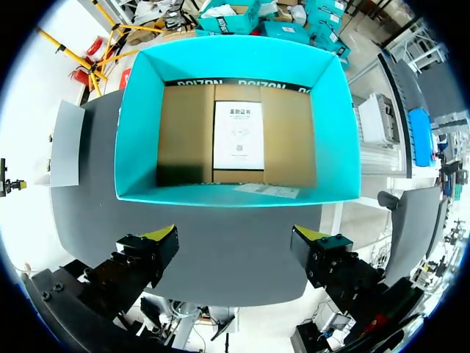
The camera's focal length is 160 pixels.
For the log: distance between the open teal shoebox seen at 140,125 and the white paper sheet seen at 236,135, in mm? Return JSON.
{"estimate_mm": 211}

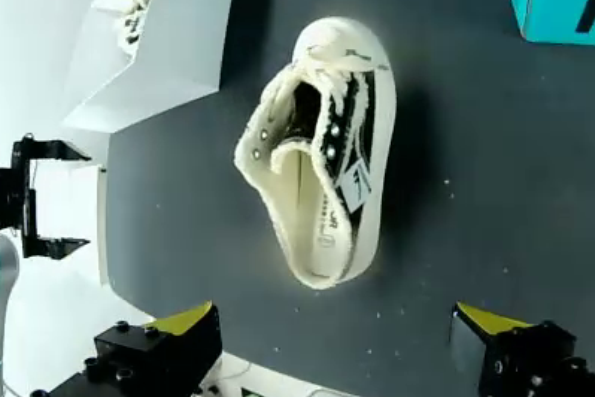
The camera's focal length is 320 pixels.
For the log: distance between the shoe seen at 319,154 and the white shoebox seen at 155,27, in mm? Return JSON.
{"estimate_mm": 284}

